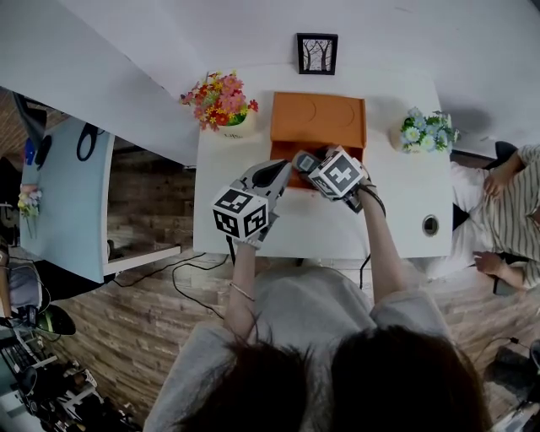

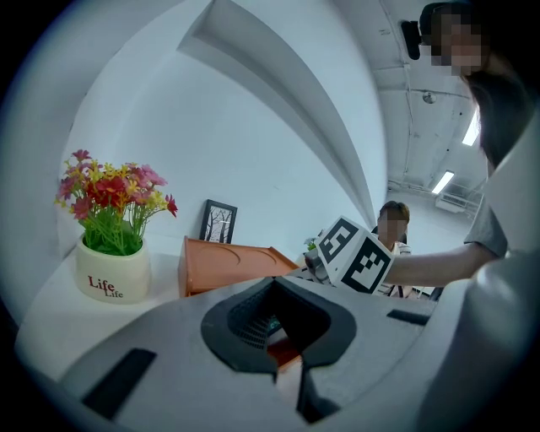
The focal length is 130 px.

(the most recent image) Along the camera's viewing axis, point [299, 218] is 737mm out.
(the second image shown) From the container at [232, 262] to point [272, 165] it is 426mm.
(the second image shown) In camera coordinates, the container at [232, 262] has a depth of 238mm.
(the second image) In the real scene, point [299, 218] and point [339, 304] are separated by 689mm, point to point.
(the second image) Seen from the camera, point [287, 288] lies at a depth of 85mm.
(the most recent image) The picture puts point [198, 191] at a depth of 368mm.
